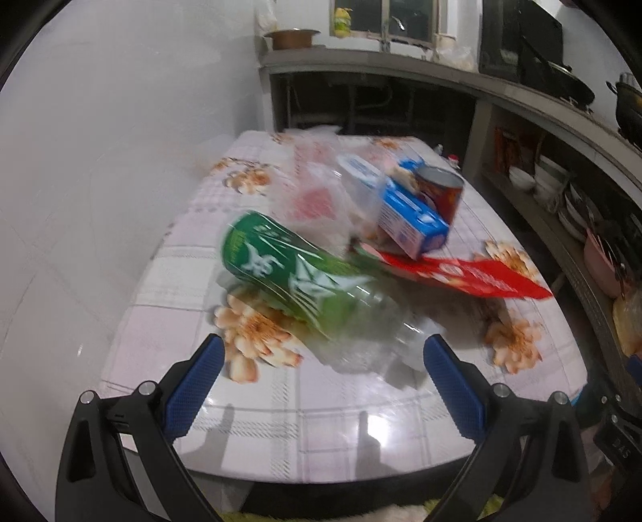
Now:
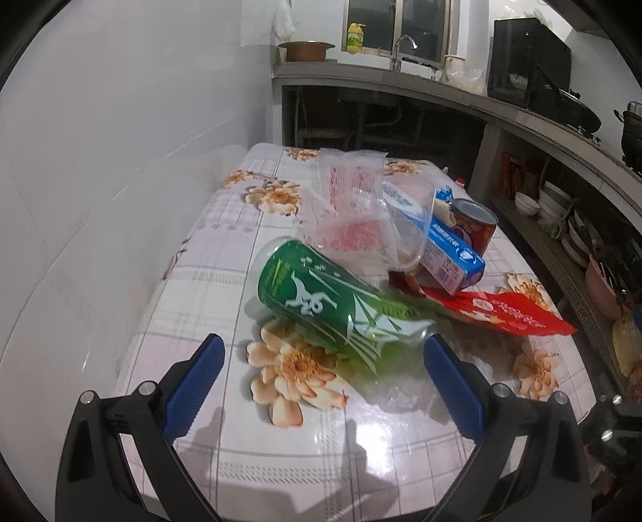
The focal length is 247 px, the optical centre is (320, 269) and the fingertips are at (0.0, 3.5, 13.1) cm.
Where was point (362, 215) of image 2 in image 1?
[314, 185]
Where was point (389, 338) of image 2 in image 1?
[325, 293]
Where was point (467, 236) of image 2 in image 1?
[430, 201]
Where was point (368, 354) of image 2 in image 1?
[311, 310]
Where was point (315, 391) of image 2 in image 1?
[271, 349]
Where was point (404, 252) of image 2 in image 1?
[359, 217]
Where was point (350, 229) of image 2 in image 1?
[305, 199]
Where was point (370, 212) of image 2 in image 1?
[321, 181]
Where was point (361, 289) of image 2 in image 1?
[307, 251]
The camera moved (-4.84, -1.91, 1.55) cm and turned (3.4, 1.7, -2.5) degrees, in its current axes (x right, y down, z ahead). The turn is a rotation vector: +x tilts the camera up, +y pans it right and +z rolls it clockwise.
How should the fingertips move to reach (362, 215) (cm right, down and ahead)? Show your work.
In image 1: (314, 185)
Lens distortion: small
Corrected for the turn = (314, 185) rotated by (-3.4, -1.7, 2.5) degrees = (310, 201)
Disparity in x = 310 - 362 = -52 px
Pixels from centre = 310 - 320 = -10 px
Depth = (focal length * move right - pixels from centre * move ahead) / disparity = (247 * (-4.84) - (-10) * 1.55) / (-52) = (-1195.48 - (-15.5)) / (-52) = -1179.98 / (-52) = 22.7 cm
Right of the camera: about 4.0 cm
Down from the camera: about -5.1 cm
Offset = (right, down, depth) - fingertips = (4.0, -5.1, 22.7) - (0.0, 3.5, 13.1) = (4.0, -8.6, 9.6) cm
Between the fingers? no
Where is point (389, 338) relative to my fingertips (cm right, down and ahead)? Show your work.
In image 1: (325, 293)
Lens distortion: small
Corrected for the turn = (325, 293) rotated by (-3.4, -1.7, 2.5) degrees = (316, 308)
Disparity in x = 316 - 389 = -73 px
Pixels from centre = 316 - 320 = -4 px
Depth = (focal length * move right - pixels from centre * move ahead) / disparity = (247 * (-4.84) - (-4) * 1.55) / (-73) = (-1195.48 - (-6.2)) / (-73) = -1189.28 / (-73) = 16.3 cm
Right of the camera: about 4.8 cm
Down from the camera: about 4.8 cm
Offset = (right, down, depth) - fingertips = (4.8, 4.8, 16.3) - (0.0, 3.5, 13.1) = (4.8, 1.3, 3.2) cm
Between the fingers? no
